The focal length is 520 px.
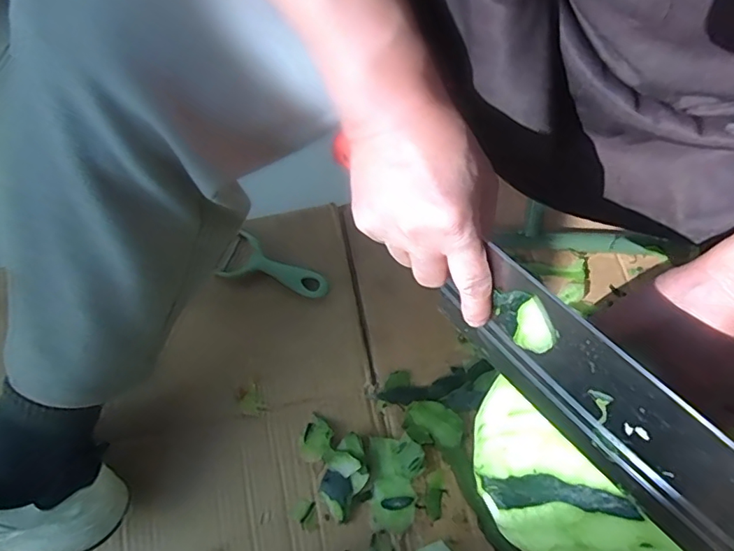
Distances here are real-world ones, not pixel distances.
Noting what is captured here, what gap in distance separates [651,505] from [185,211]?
348 mm

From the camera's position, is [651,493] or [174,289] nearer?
[651,493]

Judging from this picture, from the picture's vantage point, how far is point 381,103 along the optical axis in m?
0.28

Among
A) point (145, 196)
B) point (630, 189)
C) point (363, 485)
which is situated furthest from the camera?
point (363, 485)

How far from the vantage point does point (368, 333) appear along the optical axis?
577 millimetres

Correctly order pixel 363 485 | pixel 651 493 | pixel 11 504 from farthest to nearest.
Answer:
pixel 363 485
pixel 11 504
pixel 651 493

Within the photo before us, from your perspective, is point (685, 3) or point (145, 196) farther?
point (145, 196)

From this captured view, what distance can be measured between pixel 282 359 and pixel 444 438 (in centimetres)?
19.3

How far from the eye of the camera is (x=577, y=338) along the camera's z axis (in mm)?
262

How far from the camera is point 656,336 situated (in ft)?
0.99

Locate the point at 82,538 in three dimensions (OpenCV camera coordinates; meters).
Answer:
(-0.256, 0.237, 0.465)

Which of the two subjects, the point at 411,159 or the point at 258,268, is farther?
the point at 258,268

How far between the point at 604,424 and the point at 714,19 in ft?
0.69

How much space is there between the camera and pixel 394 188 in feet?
0.91

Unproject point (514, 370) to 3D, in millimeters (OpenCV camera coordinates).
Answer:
(93, 60, 328)

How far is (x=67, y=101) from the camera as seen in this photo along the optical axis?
0.30 m

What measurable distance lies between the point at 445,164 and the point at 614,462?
0.19 m

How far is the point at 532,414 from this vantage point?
371 mm

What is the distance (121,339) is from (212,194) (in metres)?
0.14

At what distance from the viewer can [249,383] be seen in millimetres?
560

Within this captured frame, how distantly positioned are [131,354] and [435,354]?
1.007 feet

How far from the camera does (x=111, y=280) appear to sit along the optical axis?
36.9 cm

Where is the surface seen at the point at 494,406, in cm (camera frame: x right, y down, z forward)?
(10.6, 10.9, 42.8)
